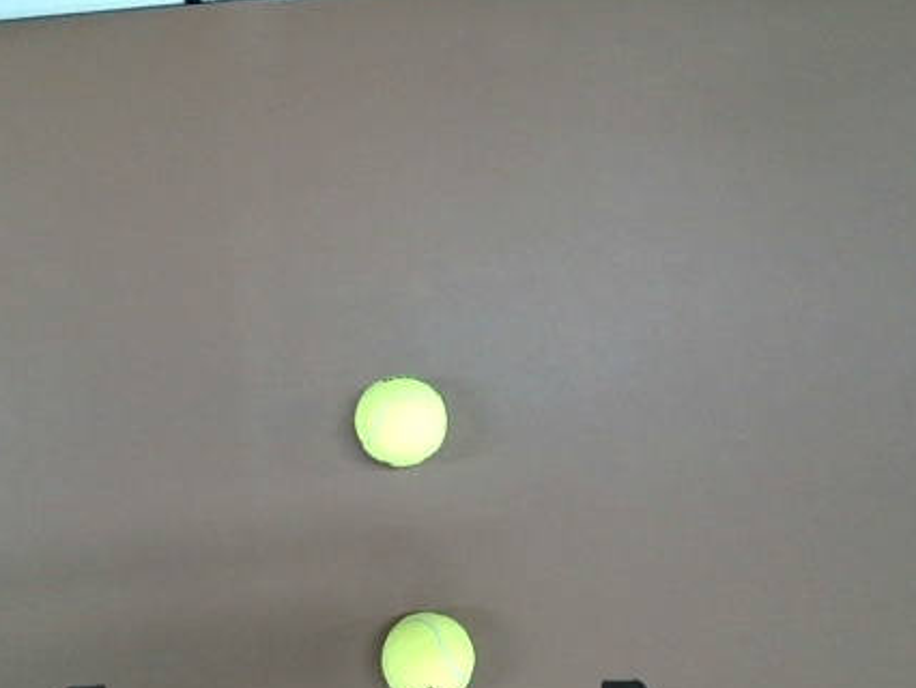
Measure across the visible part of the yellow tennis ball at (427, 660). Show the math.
True size ≈ 6.7 cm
Opposite edges: (381, 660), (474, 660)
Apparent size = 474 − 381 = 93 px
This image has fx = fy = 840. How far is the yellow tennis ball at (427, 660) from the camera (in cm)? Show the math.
Distance from the camera = focal length × true size / apparent size = 840 × 6.7 / 93 = 60.5 cm
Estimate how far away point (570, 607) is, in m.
0.646
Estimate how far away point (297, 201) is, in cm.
65.5
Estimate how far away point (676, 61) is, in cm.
65.8
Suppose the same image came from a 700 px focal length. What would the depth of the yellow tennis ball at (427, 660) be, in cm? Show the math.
Distance from the camera = focal length × true size / apparent size = 700 × 6.7 / 93 = 50.4 cm
